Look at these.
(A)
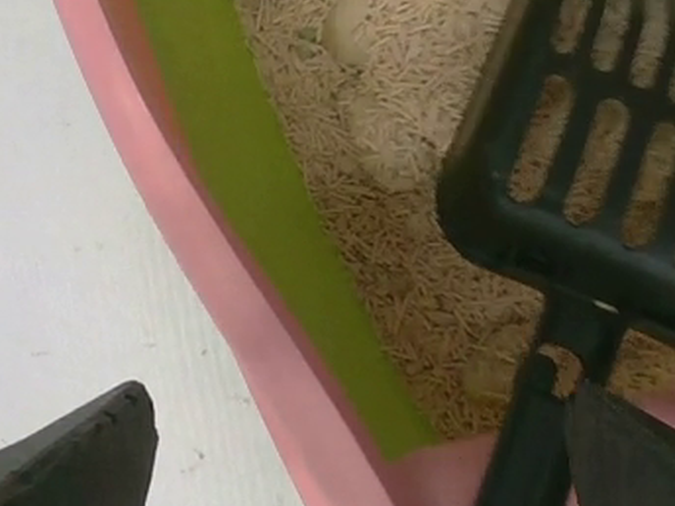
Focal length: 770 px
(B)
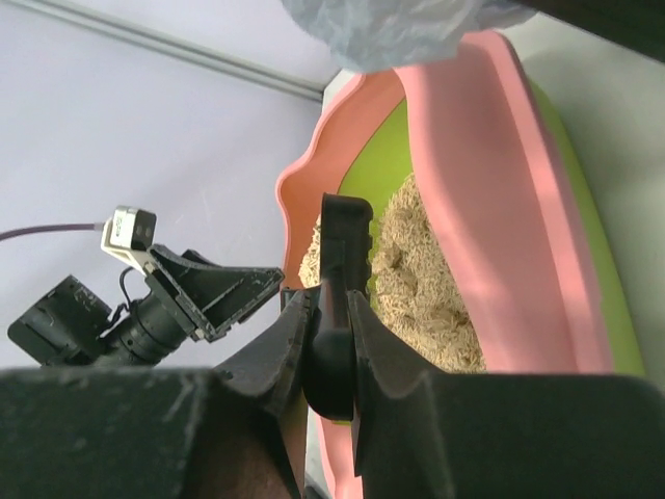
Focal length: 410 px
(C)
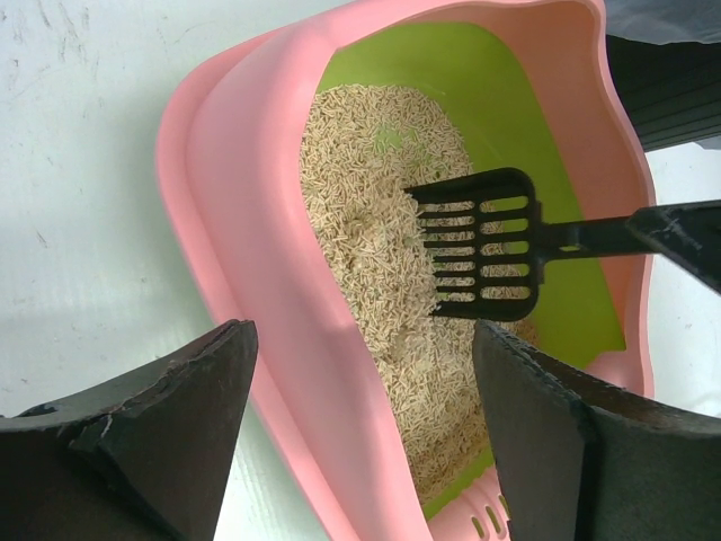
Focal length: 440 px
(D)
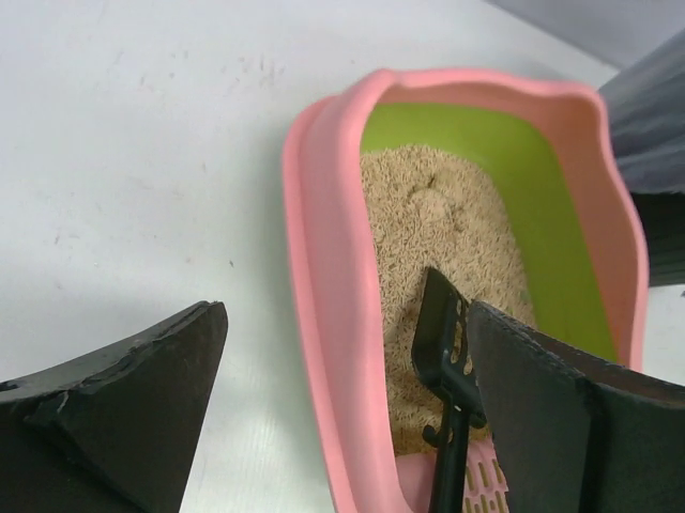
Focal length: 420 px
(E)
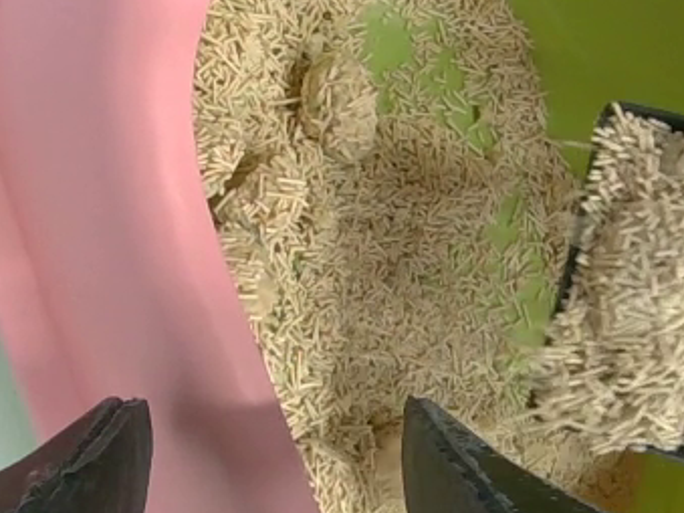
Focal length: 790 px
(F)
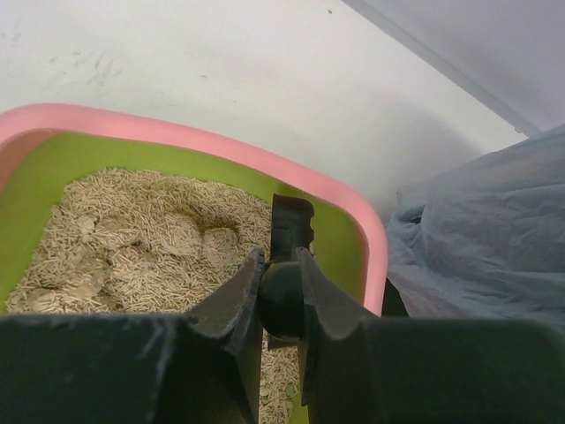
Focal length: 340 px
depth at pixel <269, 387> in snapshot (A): 0.20m
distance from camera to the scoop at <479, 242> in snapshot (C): 0.31m
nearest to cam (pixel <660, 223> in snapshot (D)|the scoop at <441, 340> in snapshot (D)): The scoop at <441, 340> in snapshot (D)
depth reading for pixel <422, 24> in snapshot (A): 0.29m
